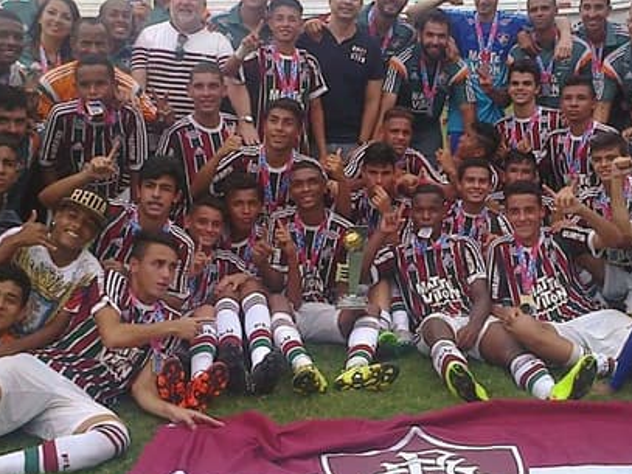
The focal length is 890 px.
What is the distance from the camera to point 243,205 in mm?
5286

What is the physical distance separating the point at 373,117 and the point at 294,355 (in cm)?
237

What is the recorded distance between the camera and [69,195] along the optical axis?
4944 millimetres

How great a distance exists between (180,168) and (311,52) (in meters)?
1.53

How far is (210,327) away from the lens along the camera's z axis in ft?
15.9

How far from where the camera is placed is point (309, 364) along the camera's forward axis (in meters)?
4.52

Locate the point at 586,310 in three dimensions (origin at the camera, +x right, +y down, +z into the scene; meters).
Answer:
(1.57, 0.43, 5.08)

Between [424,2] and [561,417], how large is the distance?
4010 mm

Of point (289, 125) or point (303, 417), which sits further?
point (289, 125)

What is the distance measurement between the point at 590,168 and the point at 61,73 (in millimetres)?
3462

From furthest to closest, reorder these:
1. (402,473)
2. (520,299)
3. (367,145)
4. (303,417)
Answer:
(367,145) → (520,299) → (303,417) → (402,473)

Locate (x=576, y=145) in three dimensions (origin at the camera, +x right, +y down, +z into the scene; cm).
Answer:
(175, -61, 584)

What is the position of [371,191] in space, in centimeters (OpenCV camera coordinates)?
(35, -28, 558)

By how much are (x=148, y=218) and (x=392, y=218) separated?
142 cm

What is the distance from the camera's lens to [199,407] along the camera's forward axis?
14.3 feet

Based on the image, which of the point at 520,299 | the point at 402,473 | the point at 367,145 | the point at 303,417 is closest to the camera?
the point at 402,473

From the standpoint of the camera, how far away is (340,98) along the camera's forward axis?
6.41m

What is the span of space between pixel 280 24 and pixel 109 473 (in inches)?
132

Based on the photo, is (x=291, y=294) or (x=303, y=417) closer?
(x=303, y=417)

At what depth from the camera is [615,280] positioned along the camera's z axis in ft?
17.9

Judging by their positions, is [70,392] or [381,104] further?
[381,104]

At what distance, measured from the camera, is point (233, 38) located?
6.64 metres

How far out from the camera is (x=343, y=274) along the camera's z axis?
548 cm
